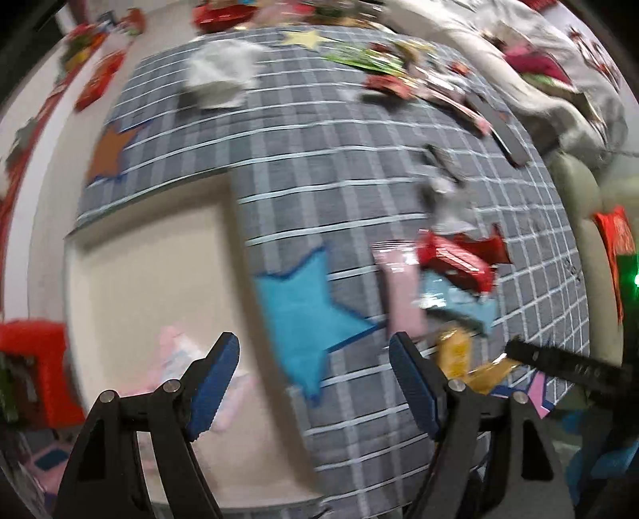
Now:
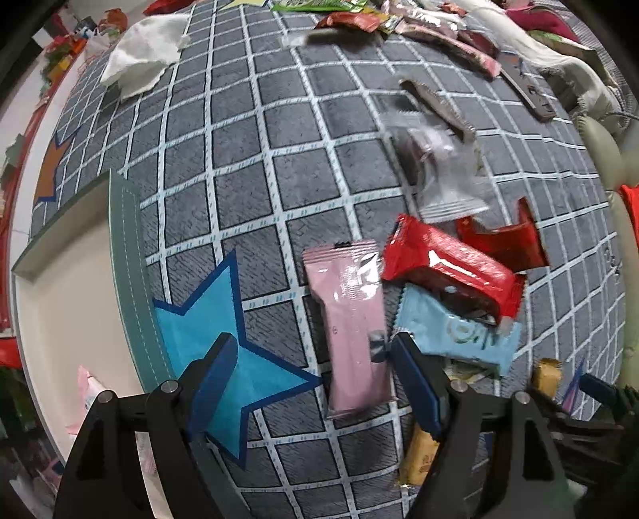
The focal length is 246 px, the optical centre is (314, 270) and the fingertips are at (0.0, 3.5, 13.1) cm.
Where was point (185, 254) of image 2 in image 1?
[285, 240]
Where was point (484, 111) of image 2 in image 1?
[474, 164]
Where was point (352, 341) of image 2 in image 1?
[401, 300]
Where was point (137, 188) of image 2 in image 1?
[237, 187]
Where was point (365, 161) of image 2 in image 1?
[403, 195]
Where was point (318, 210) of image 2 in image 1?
[378, 222]
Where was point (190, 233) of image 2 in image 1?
[287, 226]
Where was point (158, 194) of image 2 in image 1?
[257, 195]
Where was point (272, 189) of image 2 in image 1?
[347, 206]
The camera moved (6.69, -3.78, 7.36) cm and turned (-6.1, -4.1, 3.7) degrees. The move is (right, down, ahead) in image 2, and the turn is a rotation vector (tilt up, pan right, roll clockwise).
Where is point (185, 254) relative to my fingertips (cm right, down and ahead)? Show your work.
Match in image 1: (285, 240)
Lens distortion: too large to triangulate
Depth by eye: about 13.6 cm
Right of the camera: about -7.9 cm
Down from the camera: about -1.0 cm
From the fingertips = (right, down, depth) - fingertips = (-7.9, -1.0, 13.6) - (0.0, 3.5, 13.1) = (-7.9, -4.5, 0.5) cm
Between the fingers? no
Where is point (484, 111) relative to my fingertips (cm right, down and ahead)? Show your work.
Match in image 1: (474, 164)
Lens distortion: significant, but it mostly cancels in the depth
Corrected for the turn = (474, 164) rotated by (6.1, 4.1, -3.7) degrees = (502, 112)
Disparity in x = 502 - 484 = 18 px
Pixels from centre = 502 - 314 = 188 px
Depth = (focal length * move right - pixels from centre * move ahead) / disparity = (246 * 6.69 - 188 * 7.36) / 18 = (1645.74 - 1383.68) / 18 = 262.06 / 18 = 14.6 cm
Right of the camera: about 15.3 cm
Down from the camera: about -14.3 cm
From the fingertips = (right, down, depth) - fingertips = (15.3, -14.3, 14.6) - (0.0, 3.5, 13.1) = (15.3, -17.8, 1.5) cm
Between the fingers? no
